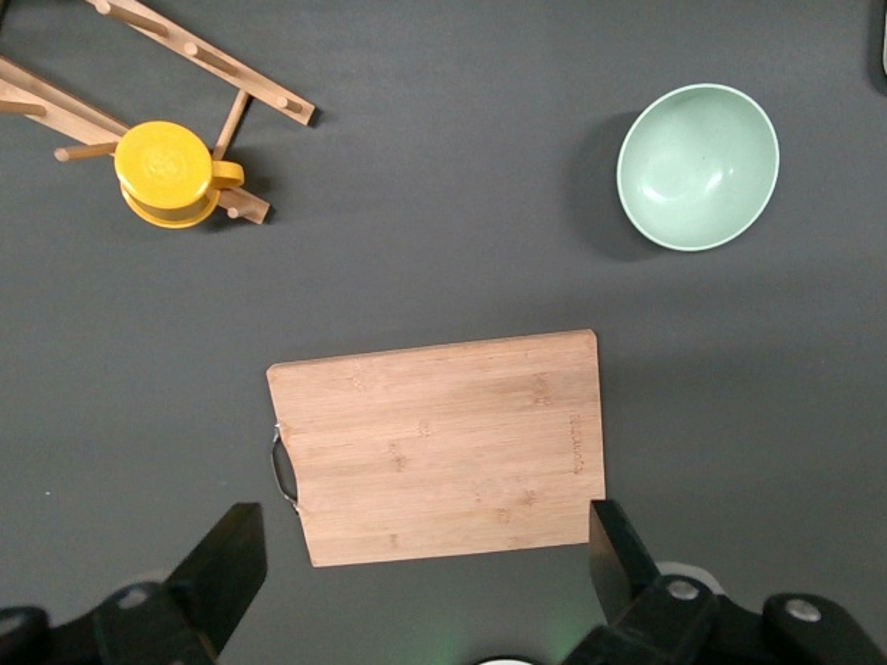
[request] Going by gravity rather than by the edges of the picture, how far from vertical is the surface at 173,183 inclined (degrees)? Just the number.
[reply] 62
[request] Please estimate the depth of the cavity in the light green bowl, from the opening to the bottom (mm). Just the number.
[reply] 44
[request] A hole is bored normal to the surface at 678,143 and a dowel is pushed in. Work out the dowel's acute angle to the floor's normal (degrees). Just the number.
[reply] 13
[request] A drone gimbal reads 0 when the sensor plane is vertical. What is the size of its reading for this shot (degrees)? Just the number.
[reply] 74
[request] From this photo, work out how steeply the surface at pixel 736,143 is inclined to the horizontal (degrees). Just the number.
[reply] 50
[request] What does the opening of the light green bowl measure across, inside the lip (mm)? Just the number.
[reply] 125
